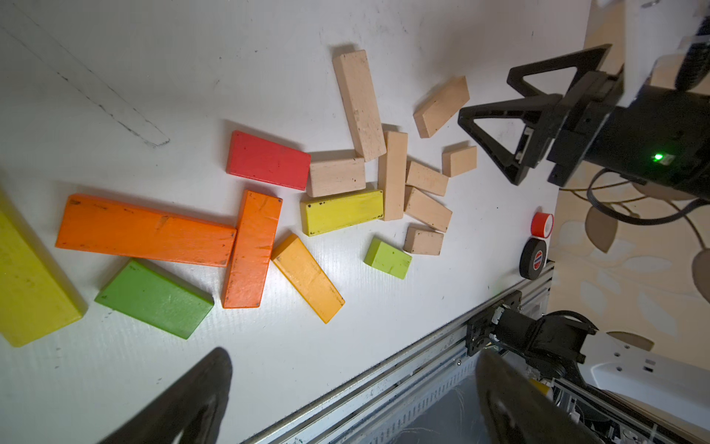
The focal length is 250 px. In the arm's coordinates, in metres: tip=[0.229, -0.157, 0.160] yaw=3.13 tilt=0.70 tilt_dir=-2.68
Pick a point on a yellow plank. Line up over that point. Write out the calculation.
Yellow plank: at (292, 258)
Going straight down, the gripper lands at: (256, 264)
Gap right in the image ≈ 0.029 m
Gap up in the image ≈ -0.001 m
Image right, in the arm's axes = (cos(yaw), sin(yaw)) = (cos(3.13), sin(3.13)) = (-1.000, 0.012)
Image up, in the arm's axes = (-sin(yaw), cos(yaw)) = (-0.012, -1.000)
Move = gap right × image right + gap up × image up = 0.029 × (-1.000, 0.012) + (-0.001) × (-0.012, -1.000) = (-0.029, 0.001) m
New position = tip + move = (0.229, -0.157) + (-0.029, 0.001) = (0.200, -0.156) m
Distance to move = √((-0.029)² + 0.001²) = 0.029 m
Lined up before the move (within 0.02 m)? 0.029 ≥ 0.02, so no
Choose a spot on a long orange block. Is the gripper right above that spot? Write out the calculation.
Long orange block: at (109, 227)
Going straight down, the gripper lands at: (256, 264)
Gap right in the image ≈ -0.081 m
Gap up in the image ≈ 0.038 m
Image right, in the arm's axes = (cos(yaw), sin(yaw)) = (cos(3.13), sin(3.13)) = (-1.000, 0.012)
Image up, in the arm's axes = (-sin(yaw), cos(yaw)) = (-0.012, -1.000)
Move = gap right × image right + gap up × image up = -0.081 × (-1.000, 0.012) + 0.038 × (-0.012, -1.000) = (0.081, -0.039) m
New position = tip + move = (0.229, -0.157) + (0.081, -0.039) = (0.310, -0.196) m
Distance to move = √(0.081² + (-0.039)²) = 0.090 m
Lined up (within 0.02 m)? 0.090 ≥ 0.02, so no
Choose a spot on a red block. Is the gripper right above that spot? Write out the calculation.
Red block: at (262, 161)
Going straight down, the gripper lands at: (256, 264)
Gap right in the image ≈ 0.008 m
Gap up in the image ≈ 0.076 m
Image right, in the arm's axes = (cos(yaw), sin(yaw)) = (cos(3.13), sin(3.13)) = (-1.000, 0.012)
Image up, in the arm's axes = (-sin(yaw), cos(yaw)) = (-0.012, -1.000)
Move = gap right × image right + gap up × image up = 0.008 × (-1.000, 0.012) + 0.076 × (-0.012, -1.000) = (-0.009, -0.076) m
New position = tip + move = (0.229, -0.157) + (-0.009, -0.076) = (0.220, -0.233) m
Distance to move = √((-0.009)² + (-0.076)²) = 0.077 m
Lined up (within 0.02 m)? 0.077 ≥ 0.02, so no
